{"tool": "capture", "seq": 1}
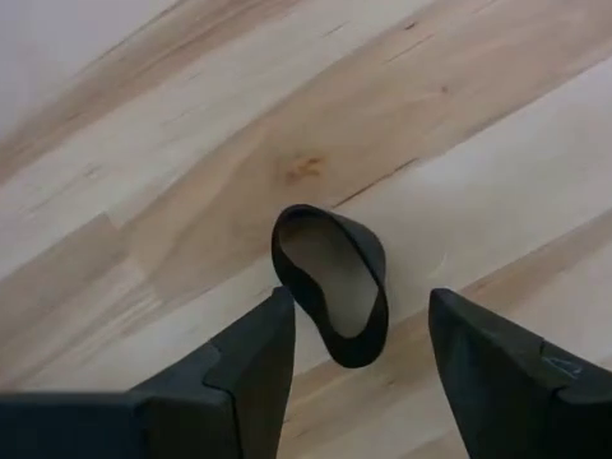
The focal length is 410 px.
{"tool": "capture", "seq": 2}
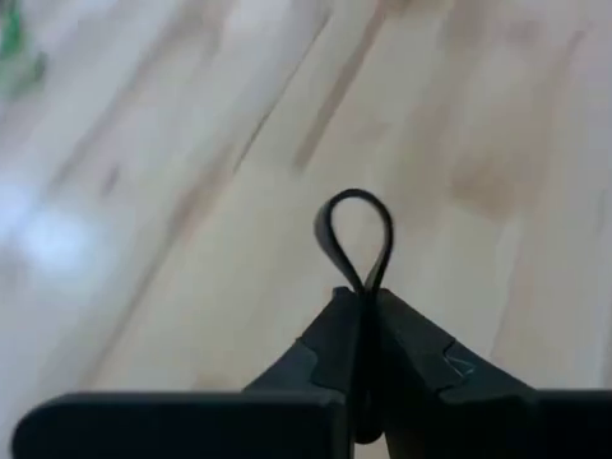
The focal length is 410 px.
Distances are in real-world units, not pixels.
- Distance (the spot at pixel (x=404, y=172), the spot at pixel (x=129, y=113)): 21.1cm.
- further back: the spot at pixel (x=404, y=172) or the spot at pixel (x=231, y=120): The spot at pixel (x=231, y=120).
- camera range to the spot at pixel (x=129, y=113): 31.7cm.
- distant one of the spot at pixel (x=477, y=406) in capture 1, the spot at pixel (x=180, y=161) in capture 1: The spot at pixel (x=180, y=161) in capture 1.
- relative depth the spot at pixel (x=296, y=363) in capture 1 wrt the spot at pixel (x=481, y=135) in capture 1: 2.1cm.
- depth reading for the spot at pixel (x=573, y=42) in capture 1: 12.3cm.
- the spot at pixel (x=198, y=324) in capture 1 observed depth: 15.4cm.
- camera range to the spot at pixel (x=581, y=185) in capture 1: 13.0cm.
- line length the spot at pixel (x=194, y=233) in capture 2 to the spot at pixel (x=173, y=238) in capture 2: 1.3cm.
